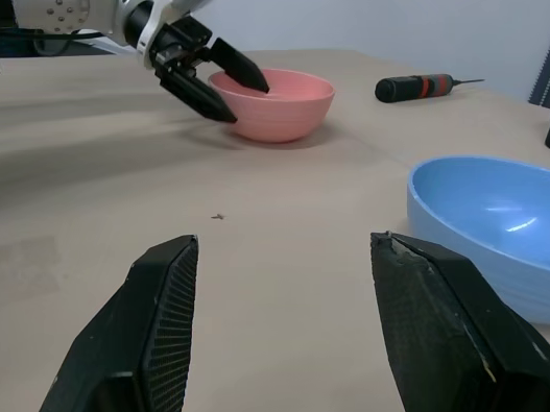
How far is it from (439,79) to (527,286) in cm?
49.9

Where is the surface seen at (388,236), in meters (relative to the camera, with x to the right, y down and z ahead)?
(0.026, 0.007, 0.096)

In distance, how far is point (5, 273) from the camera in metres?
0.23

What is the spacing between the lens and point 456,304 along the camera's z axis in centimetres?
6.7

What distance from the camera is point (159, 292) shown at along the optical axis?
69 millimetres

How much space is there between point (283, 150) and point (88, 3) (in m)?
0.23

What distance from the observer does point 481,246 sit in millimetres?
193

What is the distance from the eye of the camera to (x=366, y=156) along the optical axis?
1.368ft

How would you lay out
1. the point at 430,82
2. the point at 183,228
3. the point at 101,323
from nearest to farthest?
1. the point at 101,323
2. the point at 183,228
3. the point at 430,82

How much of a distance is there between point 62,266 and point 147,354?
8.14 inches

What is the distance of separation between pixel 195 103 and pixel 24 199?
16.6 centimetres

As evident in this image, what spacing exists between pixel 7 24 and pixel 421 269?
0.41 metres

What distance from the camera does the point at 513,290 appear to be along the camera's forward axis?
0.654 ft

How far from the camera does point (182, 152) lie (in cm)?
38.2

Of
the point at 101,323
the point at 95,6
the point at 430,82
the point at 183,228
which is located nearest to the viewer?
the point at 101,323

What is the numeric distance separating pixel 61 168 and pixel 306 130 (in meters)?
0.23

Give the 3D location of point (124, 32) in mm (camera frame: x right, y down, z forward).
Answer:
(-145, -168, 385)

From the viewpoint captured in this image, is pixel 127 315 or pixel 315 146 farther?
pixel 315 146

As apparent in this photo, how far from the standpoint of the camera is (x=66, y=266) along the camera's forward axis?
0.24 metres

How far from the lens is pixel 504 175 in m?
0.28

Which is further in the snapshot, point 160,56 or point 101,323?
point 160,56

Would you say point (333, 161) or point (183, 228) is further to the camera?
point (333, 161)

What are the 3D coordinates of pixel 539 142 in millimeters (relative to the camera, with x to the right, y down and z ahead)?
(321, -78, 515)
